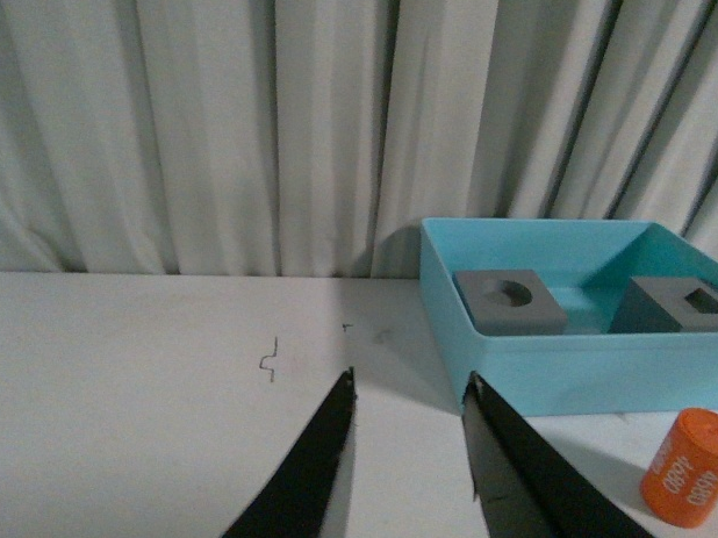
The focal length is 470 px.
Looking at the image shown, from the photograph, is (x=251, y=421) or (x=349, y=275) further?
(x=349, y=275)

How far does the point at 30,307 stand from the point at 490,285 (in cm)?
53.3

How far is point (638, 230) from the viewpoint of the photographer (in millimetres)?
602

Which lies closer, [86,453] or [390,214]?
[86,453]

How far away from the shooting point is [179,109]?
497 millimetres

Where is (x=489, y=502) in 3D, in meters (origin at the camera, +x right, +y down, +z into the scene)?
(0.024, 0.043, 0.084)

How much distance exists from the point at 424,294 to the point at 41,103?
0.47 m

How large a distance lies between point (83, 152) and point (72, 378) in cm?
24.7

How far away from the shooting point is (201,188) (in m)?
0.55

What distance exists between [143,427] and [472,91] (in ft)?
1.52

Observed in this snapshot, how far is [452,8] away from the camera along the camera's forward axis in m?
0.45

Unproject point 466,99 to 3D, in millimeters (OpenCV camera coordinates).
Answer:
(115, -182, 499)

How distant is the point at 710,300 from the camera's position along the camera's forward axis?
47.0cm

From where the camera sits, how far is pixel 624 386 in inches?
16.37

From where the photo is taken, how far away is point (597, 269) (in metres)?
0.63

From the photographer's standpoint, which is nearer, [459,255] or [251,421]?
[251,421]

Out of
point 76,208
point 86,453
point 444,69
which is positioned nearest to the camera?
point 86,453

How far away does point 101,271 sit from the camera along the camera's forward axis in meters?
0.61

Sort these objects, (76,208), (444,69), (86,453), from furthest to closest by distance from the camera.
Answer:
(76,208) → (444,69) → (86,453)

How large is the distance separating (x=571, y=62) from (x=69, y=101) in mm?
530

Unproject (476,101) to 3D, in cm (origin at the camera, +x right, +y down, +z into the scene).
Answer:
(12.8, -18.1, 50.3)

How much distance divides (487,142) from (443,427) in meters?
0.33

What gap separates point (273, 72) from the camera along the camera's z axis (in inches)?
19.36
